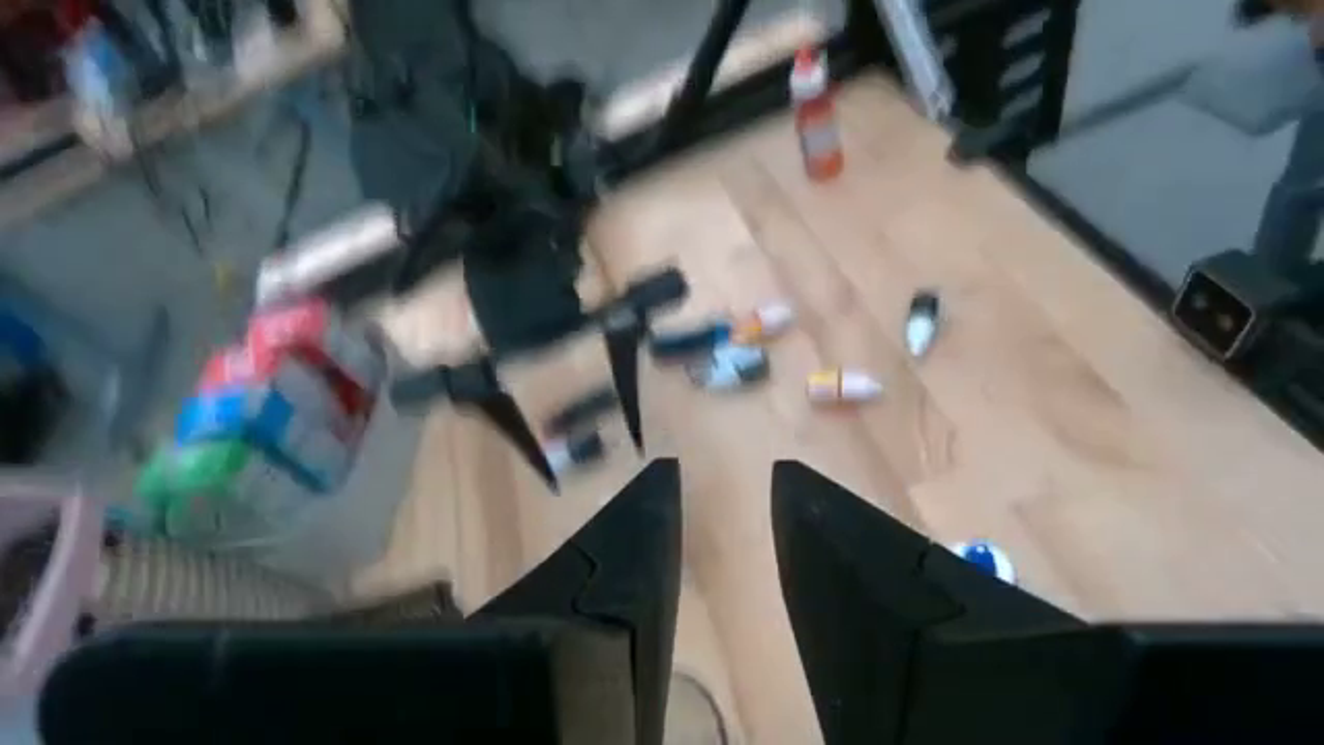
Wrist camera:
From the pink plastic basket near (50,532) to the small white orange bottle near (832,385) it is 46 centimeters.
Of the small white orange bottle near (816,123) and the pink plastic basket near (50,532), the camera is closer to the pink plastic basket.
